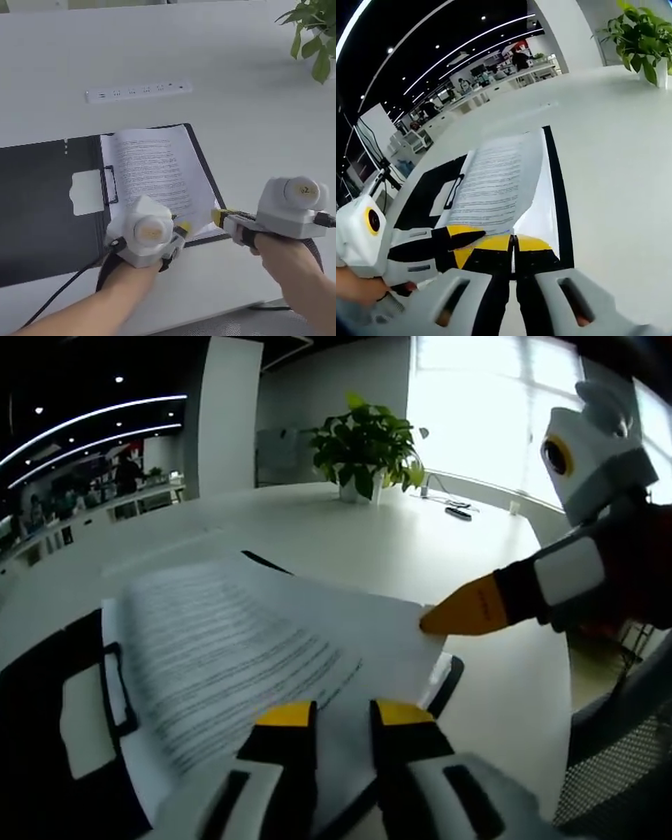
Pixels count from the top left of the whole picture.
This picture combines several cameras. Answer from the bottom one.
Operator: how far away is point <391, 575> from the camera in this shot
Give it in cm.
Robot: about 29.6 centimetres
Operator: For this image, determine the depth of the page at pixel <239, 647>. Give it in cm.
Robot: about 16.0 centimetres
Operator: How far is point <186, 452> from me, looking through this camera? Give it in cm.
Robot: about 216.6 centimetres
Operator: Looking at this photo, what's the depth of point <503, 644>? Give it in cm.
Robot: about 18.5 centimetres
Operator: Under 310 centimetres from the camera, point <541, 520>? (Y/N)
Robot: Y
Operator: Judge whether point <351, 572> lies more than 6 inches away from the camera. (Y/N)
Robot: Y
